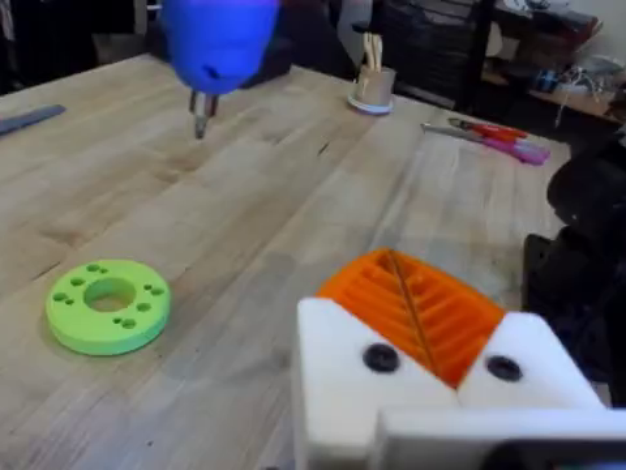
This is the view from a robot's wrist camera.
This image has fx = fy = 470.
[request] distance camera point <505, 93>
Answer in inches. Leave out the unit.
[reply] 70.4
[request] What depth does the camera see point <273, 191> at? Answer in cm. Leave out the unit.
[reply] 55.6
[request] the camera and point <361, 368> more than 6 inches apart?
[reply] no
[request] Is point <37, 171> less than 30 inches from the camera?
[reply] yes
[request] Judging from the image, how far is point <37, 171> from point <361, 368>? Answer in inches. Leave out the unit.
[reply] 19.8
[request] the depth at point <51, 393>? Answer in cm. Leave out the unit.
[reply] 29.3
